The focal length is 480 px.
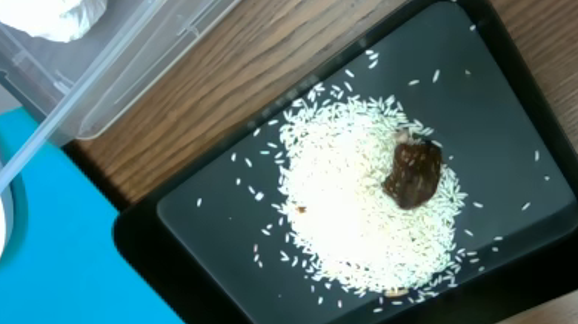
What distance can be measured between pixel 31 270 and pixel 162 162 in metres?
0.17

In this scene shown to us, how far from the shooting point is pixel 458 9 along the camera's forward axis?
25.8cm

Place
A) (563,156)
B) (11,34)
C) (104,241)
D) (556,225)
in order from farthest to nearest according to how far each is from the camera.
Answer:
(104,241)
(11,34)
(556,225)
(563,156)

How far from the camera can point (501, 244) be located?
0.982 ft

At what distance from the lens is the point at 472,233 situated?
301 mm

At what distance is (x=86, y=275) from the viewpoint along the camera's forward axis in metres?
0.40

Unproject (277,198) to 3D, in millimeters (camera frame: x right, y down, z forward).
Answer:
(-7, 26, 329)

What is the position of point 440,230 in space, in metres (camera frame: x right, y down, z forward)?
(0.100, 0.045, 0.305)

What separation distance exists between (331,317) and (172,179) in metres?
0.15

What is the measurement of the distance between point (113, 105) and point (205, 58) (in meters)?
0.07

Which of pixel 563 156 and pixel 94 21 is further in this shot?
pixel 94 21

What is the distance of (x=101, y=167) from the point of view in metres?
0.36

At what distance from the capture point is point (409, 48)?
0.27m

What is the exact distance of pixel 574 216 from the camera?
0.28 meters

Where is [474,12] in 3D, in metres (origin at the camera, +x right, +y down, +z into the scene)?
(0.100, -0.080, 0.255)

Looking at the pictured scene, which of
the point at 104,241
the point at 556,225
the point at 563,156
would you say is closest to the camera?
the point at 563,156

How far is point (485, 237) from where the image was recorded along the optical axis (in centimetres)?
30.0

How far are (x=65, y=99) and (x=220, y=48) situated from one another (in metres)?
0.11

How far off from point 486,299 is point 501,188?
7.6 cm

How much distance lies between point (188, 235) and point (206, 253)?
0.02 m

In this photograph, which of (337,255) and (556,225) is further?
(337,255)

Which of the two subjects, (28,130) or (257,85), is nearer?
(257,85)

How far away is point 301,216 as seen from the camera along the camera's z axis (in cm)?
32.9
